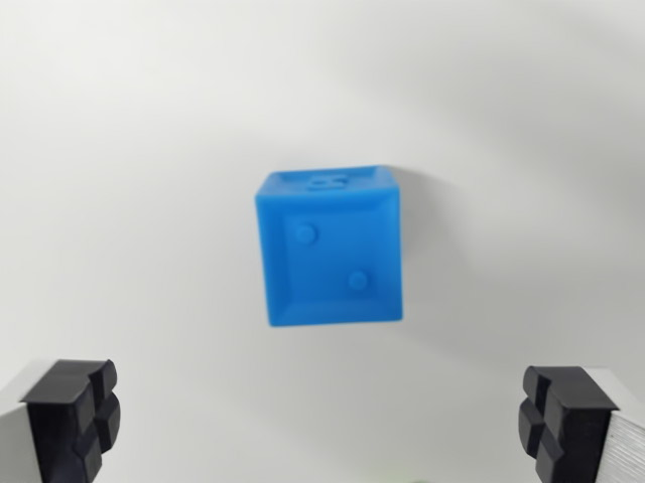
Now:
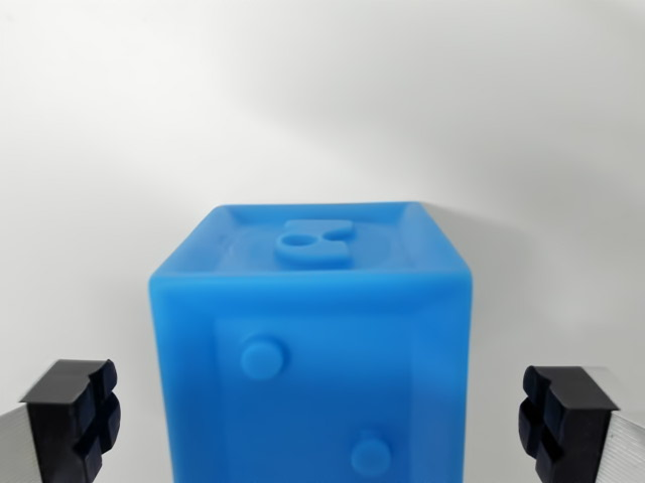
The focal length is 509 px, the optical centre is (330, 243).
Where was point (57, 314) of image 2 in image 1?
[181, 238]
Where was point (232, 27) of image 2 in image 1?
[279, 73]
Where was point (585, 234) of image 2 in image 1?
[479, 181]
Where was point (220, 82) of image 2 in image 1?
[273, 103]
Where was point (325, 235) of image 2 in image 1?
[332, 180]
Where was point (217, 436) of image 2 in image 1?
[284, 273]
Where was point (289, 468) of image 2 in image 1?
[319, 288]
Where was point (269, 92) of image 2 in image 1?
[299, 107]
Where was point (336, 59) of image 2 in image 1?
[335, 88]
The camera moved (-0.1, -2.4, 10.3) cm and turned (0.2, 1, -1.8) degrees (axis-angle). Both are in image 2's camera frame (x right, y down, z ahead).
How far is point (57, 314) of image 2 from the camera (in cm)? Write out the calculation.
Match in image 1: (181, 238)
Lens distortion: small
Without the rotation = (181, 238) rotated by (-0.2, -1, 1.8) degrees = (172, 235)
Shift in x = 172 − 57 = 115 px
Pixels from centre = 172 − 330 = -158 px
Depth = (focal length × move right − pixels from centre × move ahead) ÷ shift = (509 × (-0.1) − (-158) × 10.3) ÷ 115 = (-50.9 − (-1627.4)) ÷ 115 = 1576.5 ÷ 115 = 13.7 cm
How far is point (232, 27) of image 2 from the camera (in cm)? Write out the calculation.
Match in image 1: (279, 73)
Lens distortion: small
Without the rotation = (279, 73) rotated by (-0.2, -1, 1.8) degrees = (275, 73)
Shift in y = 73 − 27 = 46 px
Pixels from centre = 73 − 243 = -170 px
Depth = (focal length × move down − pixels from centre × move ahead) ÷ shift = (509 × (-2.4) − (-170) × 10.3) ÷ 46 = (-1221.6 − (-1751)) ÷ 46 = 529.4 ÷ 46 = 11.5 cm
